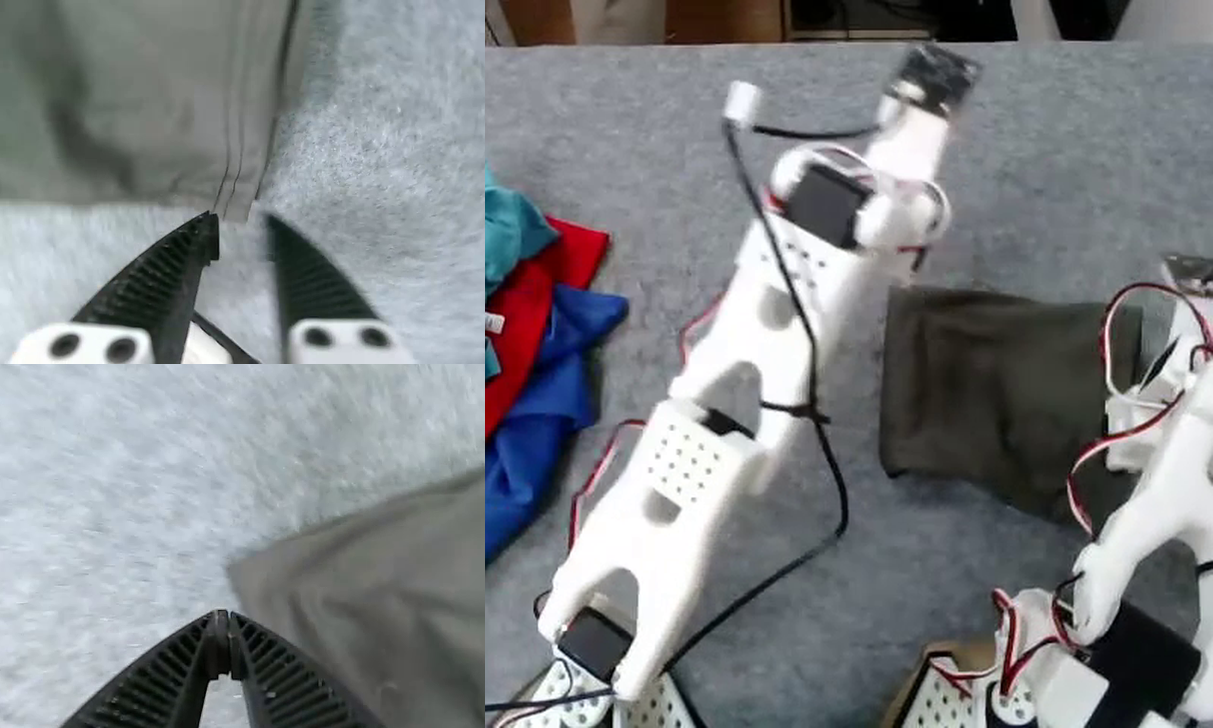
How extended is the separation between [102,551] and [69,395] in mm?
92

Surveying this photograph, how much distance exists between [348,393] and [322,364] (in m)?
0.022

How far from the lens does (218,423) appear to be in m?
0.246

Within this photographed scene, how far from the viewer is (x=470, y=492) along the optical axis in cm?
23.5

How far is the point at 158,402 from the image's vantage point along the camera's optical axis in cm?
24.8

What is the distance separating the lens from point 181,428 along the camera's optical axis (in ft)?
0.808

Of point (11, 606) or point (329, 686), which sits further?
point (11, 606)

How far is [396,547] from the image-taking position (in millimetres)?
232

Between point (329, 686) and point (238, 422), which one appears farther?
point (238, 422)

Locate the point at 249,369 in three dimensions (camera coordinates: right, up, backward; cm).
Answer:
(0.4, 10.0, -24.8)

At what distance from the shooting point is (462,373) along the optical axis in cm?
24.6

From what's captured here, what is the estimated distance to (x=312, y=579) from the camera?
23.3cm

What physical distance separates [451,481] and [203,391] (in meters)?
0.146

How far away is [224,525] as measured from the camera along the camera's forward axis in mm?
239

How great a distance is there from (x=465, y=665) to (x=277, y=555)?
11.2 cm

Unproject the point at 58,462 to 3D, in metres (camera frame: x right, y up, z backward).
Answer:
(-0.104, 0.047, -0.247)

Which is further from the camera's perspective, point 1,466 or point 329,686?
point 1,466

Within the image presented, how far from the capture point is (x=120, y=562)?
0.788ft

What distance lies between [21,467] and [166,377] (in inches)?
3.81

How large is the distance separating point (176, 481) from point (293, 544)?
74 millimetres

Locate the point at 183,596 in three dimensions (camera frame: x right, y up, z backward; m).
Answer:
(-0.032, -0.028, -0.237)
